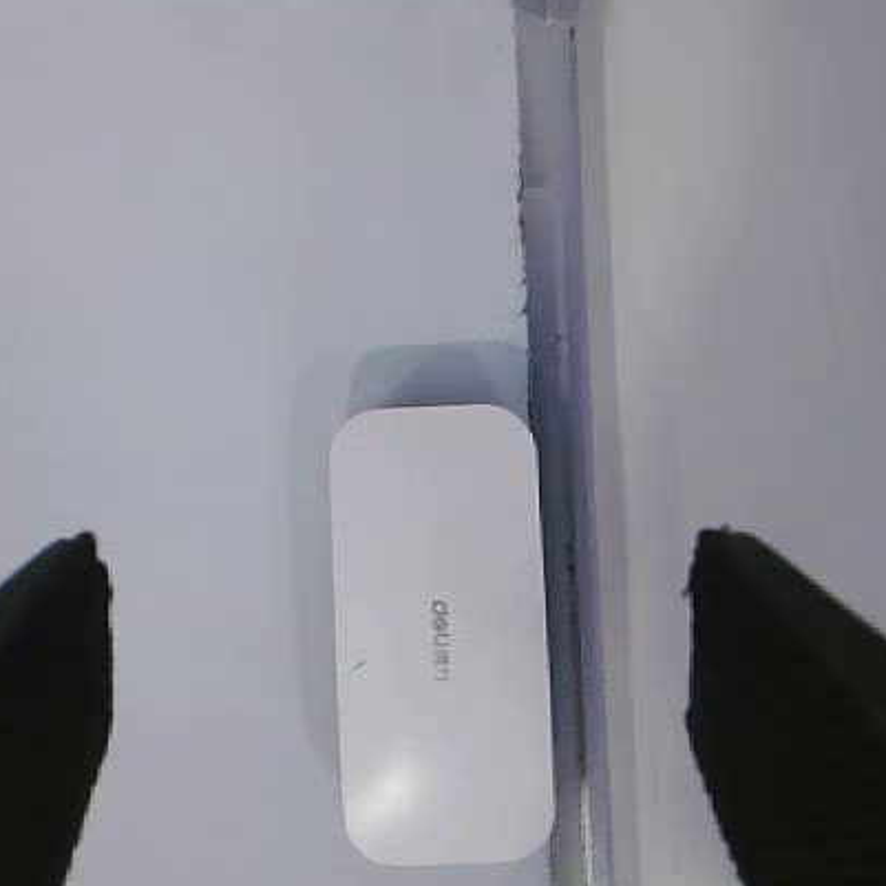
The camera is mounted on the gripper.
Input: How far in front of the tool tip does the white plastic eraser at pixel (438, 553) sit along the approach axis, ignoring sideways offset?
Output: About 18 cm along the axis.
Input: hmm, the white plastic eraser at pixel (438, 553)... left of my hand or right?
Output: Right, no doubt.
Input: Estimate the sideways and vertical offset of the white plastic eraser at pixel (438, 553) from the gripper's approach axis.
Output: Move the gripper 2 cm right and 12 cm down.
